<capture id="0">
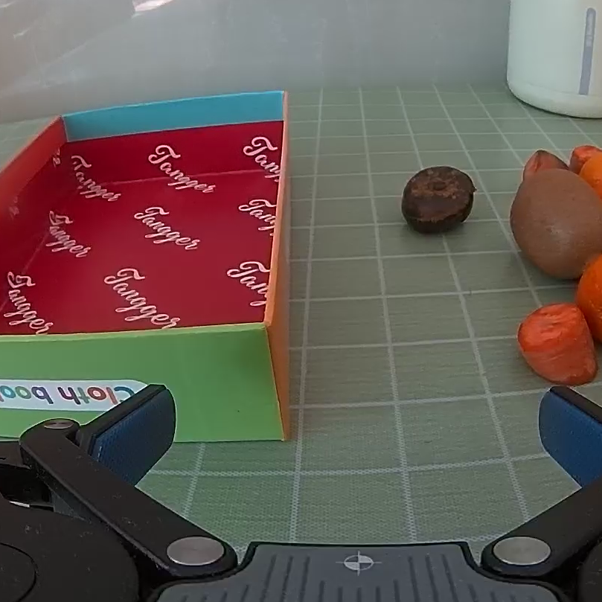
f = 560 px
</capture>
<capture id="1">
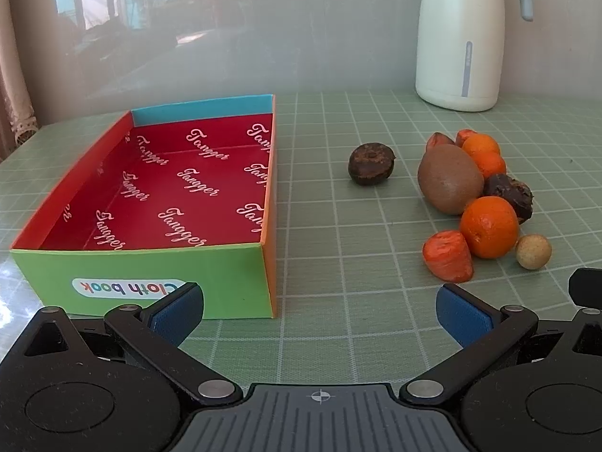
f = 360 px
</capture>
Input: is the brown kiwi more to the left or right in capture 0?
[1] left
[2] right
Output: [2] right
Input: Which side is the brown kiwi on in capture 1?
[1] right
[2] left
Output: [1] right
